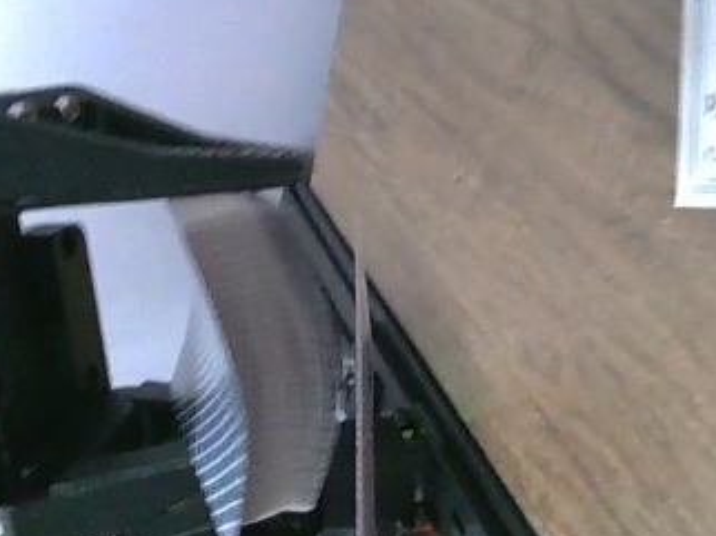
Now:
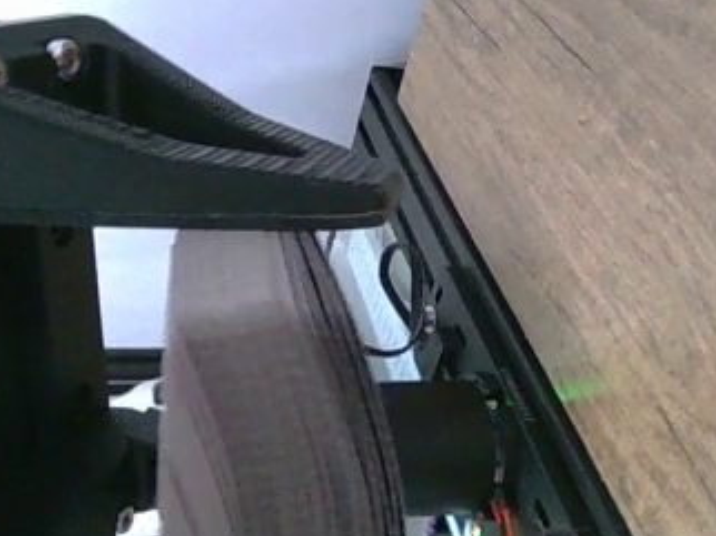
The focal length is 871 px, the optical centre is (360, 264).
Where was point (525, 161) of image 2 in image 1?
[417, 220]
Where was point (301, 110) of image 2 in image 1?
hidden
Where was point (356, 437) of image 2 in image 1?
moved
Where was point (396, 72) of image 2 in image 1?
[309, 162]
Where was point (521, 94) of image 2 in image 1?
[408, 164]
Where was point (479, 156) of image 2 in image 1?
[381, 223]
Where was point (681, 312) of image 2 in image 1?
[544, 323]
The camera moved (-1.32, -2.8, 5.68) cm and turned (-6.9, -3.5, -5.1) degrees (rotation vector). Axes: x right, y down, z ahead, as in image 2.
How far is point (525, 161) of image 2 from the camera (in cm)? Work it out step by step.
Match in image 1: (417, 220)
Lens distortion: small
Corrected for the turn = (417, 220) rotated by (6.9, 3.5, 5.1) degrees = (480, 121)
Parallax in x = 480 - 525 = -45 px
Pixels from centre = 480 - 360 = 120 px
Depth = (focal length * move right - pixels from centre * move ahead) / parallax = (871 * (-1.32) - 120 * 5.68) / (-45) = (-1149.72 - 681.6) / (-45) = -1831.32 / (-45) = 40.7 cm
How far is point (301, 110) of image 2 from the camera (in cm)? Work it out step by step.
Match in image 1: hidden, so can't triangulate
Estimated depth: about 62.6 cm
